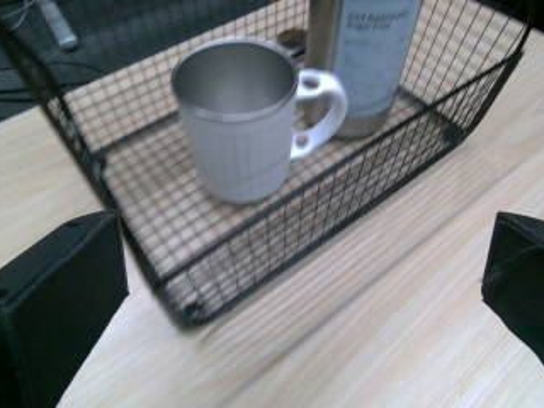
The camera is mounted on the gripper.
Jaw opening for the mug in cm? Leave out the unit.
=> 12
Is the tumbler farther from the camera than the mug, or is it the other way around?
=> tumbler
